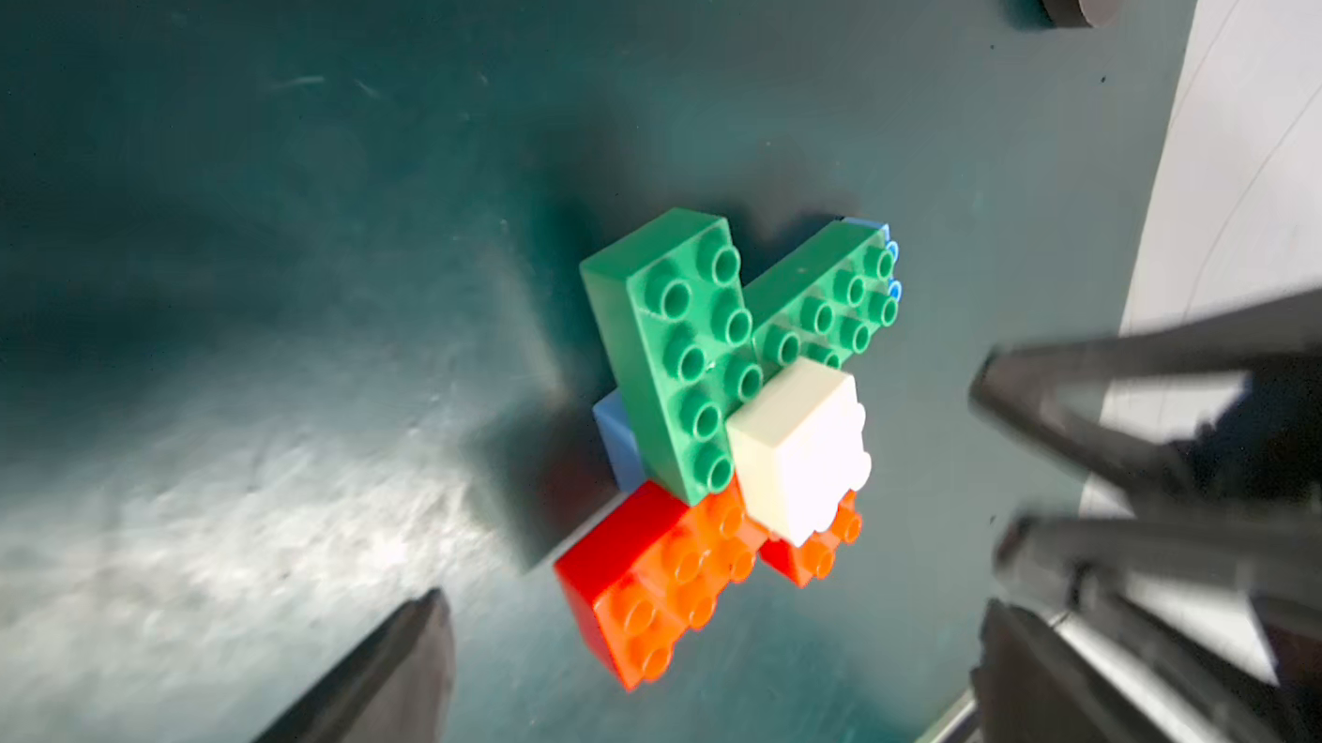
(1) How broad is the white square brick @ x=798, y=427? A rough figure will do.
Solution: 4 centimetres
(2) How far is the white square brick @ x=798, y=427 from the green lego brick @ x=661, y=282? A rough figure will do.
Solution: 5 centimetres
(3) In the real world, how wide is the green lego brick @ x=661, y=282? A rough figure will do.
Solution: 3 centimetres
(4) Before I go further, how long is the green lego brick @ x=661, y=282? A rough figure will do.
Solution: 6 centimetres
